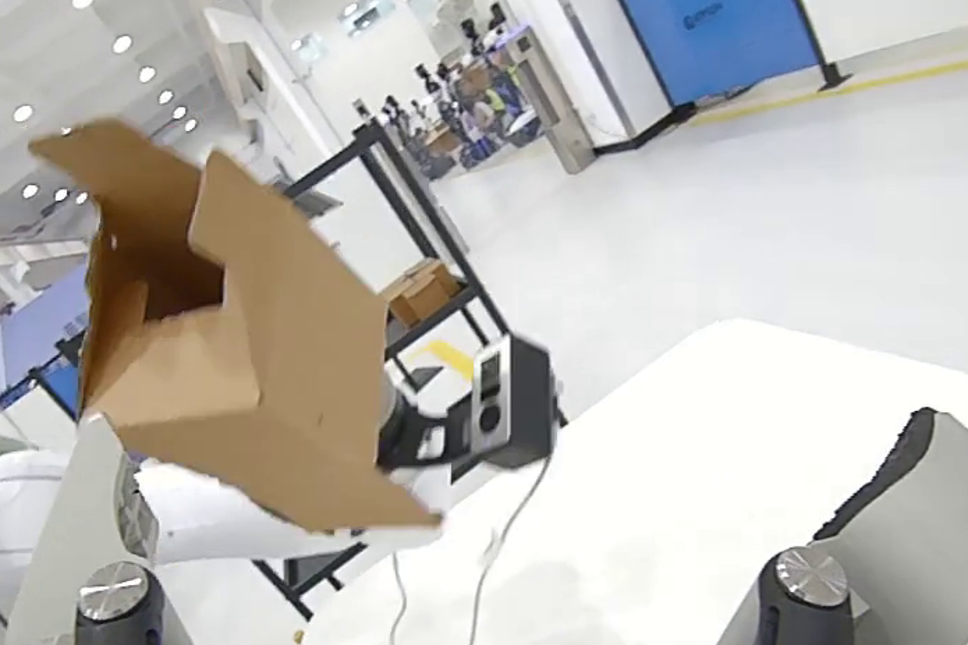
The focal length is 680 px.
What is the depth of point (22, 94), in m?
5.13
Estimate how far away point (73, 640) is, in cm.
8.1
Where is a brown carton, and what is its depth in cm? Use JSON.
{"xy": [230, 357], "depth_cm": 21.6}
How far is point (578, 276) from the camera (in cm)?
328.2
